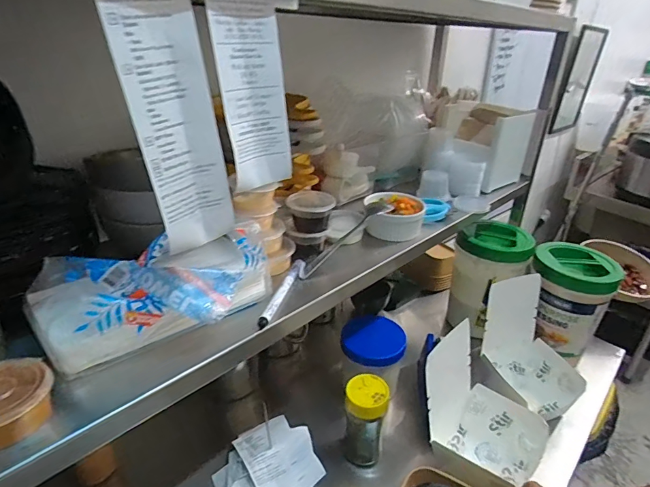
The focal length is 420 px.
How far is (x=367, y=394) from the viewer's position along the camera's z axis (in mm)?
610

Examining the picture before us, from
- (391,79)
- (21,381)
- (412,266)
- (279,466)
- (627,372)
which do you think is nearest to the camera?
(21,381)

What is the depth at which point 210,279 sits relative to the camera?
397 mm

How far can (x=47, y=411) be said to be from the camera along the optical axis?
35.0cm

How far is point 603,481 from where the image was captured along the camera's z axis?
143.8 cm

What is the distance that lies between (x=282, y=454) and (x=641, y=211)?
1.829m

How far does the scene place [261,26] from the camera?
1.034 feet

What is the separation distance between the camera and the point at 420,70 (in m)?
0.943

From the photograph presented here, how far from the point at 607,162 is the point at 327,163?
6.342 feet

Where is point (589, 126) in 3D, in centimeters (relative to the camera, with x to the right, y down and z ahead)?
(115.5, -51.2, 171.7)

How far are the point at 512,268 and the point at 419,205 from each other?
306 mm

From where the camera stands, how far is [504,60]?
123.0 cm

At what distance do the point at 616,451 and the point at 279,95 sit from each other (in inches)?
76.10

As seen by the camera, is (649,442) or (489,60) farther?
(649,442)

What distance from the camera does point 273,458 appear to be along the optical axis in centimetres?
61.3

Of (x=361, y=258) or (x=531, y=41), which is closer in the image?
(x=361, y=258)

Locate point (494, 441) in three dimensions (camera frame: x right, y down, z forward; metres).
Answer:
(0.282, 0.329, 0.668)

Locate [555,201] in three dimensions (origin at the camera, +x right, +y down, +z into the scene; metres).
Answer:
(1.065, -0.194, 1.835)

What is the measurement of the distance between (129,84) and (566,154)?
1941 millimetres

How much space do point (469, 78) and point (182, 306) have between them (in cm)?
112.7

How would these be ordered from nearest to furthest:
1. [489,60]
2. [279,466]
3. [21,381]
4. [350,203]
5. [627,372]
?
[21,381], [279,466], [350,203], [489,60], [627,372]

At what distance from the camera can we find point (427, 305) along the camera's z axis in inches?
42.36

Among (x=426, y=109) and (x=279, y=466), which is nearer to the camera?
(x=279, y=466)
